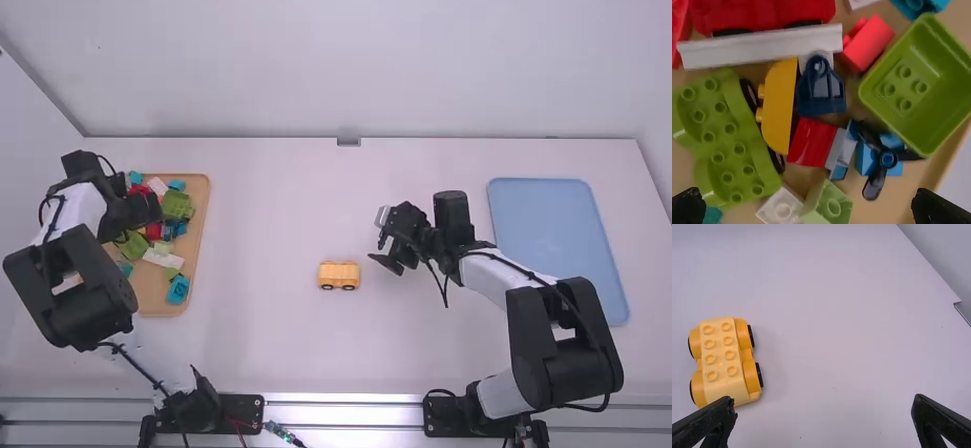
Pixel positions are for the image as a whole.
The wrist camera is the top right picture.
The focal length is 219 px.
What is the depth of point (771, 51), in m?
0.134
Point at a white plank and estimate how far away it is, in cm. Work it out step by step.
Location: (759, 44)
Edges: (681, 56), (842, 37)
Apparent size = sqrt((842 - 681)^2 + (56 - 37)^2) = 162 px
Real size ≈ 9.9 cm
Depth = focal length * real size / apparent size = 219 * 9.9 / 162 = 13.4 cm
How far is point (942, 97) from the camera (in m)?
0.153
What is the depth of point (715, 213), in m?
0.182
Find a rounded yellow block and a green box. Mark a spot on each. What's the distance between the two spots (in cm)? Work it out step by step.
Rounded yellow block: pixel (779, 105), depth ≈ 14.5 cm
Green box: pixel (919, 82), depth ≈ 15.6 cm
Difference across the image ≈ 10.1 cm
Depth difference = 15.6 - 14.5 = 1.1 cm
Total distance = sqrt(difference across the image^2 + depth difference^2) = sqrt(10.1^2 + 1.1^2) = 10.2 cm
